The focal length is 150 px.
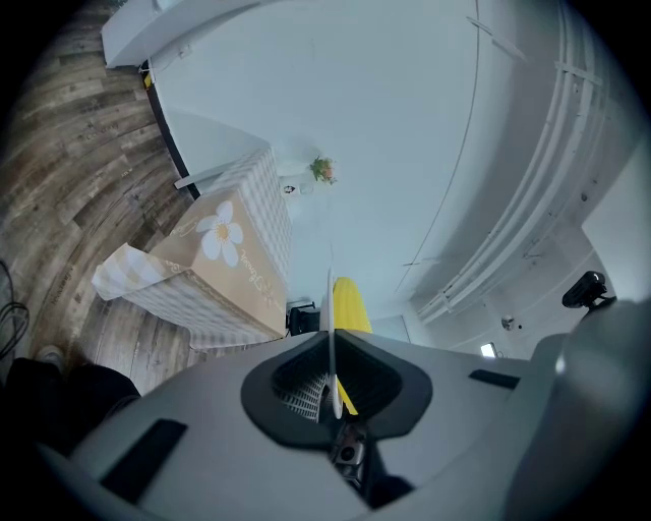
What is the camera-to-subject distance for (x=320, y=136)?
75.2 centimetres

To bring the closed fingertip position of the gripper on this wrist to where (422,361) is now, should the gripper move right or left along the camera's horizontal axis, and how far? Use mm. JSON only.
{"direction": "right", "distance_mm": 38}

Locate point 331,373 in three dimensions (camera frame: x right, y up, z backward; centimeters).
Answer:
(0.3, -8.8, -9.6)

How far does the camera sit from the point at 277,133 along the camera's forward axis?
0.711m

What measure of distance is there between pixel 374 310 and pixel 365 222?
187.8 centimetres

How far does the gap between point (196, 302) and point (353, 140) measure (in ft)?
3.442

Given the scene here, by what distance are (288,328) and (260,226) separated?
6.278 ft

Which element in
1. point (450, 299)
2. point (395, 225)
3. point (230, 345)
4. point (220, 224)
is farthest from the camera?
point (450, 299)

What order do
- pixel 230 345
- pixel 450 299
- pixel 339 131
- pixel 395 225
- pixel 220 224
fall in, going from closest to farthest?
pixel 220 224
pixel 230 345
pixel 339 131
pixel 395 225
pixel 450 299

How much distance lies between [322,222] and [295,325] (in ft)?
5.246

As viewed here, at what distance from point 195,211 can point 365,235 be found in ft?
3.965

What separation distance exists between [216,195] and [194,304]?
1.048ft

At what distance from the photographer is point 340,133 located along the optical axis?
2.443 ft

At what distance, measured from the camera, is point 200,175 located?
28.90 inches

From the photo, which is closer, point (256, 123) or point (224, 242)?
point (224, 242)

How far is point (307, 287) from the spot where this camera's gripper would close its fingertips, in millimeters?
1754

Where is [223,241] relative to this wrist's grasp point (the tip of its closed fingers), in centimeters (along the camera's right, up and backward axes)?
(-25.8, 8.6, -21.6)

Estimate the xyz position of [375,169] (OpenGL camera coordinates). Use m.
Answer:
(0.317, 0.566, -0.911)

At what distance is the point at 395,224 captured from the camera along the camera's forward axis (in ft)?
4.108

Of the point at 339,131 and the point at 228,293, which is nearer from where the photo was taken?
the point at 228,293

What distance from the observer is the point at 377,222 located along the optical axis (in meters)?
1.228

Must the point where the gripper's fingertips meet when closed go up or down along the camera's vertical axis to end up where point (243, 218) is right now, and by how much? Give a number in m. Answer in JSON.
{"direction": "up", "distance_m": 0.167}

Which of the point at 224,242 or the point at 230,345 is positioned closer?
the point at 224,242

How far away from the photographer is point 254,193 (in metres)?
0.526

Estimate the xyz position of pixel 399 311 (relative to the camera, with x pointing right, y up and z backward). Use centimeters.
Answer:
(128.5, -102.3, -251.6)

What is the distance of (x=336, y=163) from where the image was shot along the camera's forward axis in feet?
2.720

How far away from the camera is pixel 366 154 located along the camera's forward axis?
83.7 centimetres
